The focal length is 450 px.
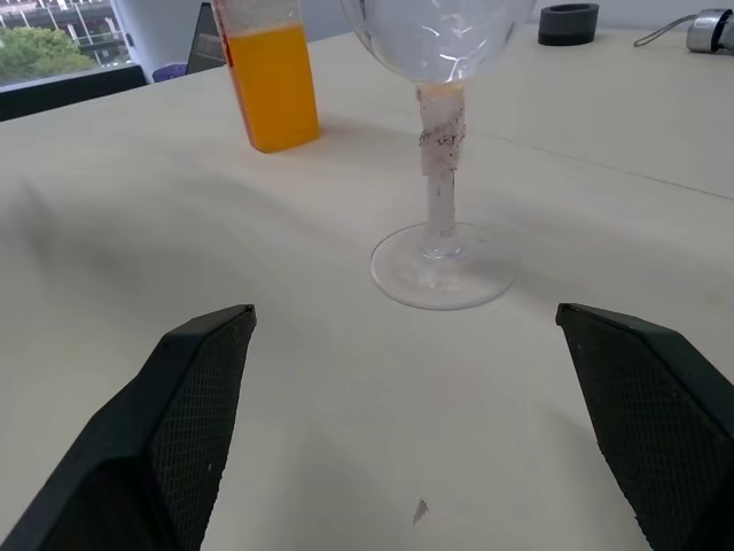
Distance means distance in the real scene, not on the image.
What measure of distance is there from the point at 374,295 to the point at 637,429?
0.145m

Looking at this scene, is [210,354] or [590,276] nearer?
[210,354]

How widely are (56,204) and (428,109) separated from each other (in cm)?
32.7

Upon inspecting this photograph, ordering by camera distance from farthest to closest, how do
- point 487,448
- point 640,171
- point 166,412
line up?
1. point 640,171
2. point 487,448
3. point 166,412

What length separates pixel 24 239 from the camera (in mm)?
318

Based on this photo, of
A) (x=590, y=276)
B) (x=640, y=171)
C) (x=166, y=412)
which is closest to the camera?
(x=166, y=412)

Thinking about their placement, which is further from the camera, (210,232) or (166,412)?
(210,232)

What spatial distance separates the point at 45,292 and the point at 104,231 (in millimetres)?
70

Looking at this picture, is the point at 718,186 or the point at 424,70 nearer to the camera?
the point at 424,70

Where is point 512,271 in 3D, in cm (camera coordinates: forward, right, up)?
(21.2, 7.2, 0.1)

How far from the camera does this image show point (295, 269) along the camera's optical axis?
9.41 inches

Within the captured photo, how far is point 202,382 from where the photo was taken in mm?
72

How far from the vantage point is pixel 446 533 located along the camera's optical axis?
0.394 ft

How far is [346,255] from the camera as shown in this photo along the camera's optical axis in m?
0.243

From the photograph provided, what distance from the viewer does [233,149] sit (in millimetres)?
419

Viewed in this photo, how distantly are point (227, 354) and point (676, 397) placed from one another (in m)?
0.074

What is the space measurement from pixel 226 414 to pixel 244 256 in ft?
0.600

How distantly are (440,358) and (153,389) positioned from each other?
0.126 metres

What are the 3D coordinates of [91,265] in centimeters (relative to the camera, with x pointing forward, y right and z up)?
(27.4, -16.3, 0.5)

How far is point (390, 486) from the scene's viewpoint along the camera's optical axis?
0.133m

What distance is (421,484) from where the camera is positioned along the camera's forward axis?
13.2cm

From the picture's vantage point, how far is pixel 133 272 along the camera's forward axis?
0.260m

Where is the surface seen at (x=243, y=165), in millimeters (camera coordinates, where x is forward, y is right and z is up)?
(383, -97, 92)
